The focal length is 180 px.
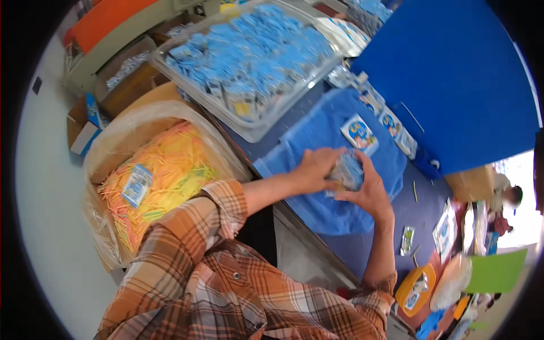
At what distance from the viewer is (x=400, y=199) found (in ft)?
1.595

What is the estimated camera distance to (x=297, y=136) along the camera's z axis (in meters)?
0.423

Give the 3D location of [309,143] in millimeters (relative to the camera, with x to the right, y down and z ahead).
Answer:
(64, -70, 426)

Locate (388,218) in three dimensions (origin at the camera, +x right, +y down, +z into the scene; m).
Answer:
(0.213, 0.093, 0.298)

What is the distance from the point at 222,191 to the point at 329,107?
35.4cm

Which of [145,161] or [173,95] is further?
[145,161]

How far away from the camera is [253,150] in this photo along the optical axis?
1.281 feet

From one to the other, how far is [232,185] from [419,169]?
636mm

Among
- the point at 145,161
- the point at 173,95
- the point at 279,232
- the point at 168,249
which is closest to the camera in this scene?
the point at 168,249

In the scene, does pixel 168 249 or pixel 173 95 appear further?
pixel 173 95

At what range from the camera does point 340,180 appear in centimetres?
36.6

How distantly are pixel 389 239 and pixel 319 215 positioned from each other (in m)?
0.170

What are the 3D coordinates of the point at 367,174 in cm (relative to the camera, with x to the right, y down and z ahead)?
(17.0, 0.4, 32.2)

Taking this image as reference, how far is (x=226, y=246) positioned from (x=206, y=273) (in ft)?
0.499

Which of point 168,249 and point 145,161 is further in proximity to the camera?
point 145,161

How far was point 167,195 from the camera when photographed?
37.3 cm

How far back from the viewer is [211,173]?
410 millimetres

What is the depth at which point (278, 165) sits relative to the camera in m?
0.394

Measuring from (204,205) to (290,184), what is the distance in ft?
0.507

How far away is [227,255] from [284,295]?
0.381 ft

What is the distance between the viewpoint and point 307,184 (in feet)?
1.099

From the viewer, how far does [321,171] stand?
350mm

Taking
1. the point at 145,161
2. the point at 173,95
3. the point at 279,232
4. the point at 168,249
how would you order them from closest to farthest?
1. the point at 168,249
2. the point at 173,95
3. the point at 145,161
4. the point at 279,232
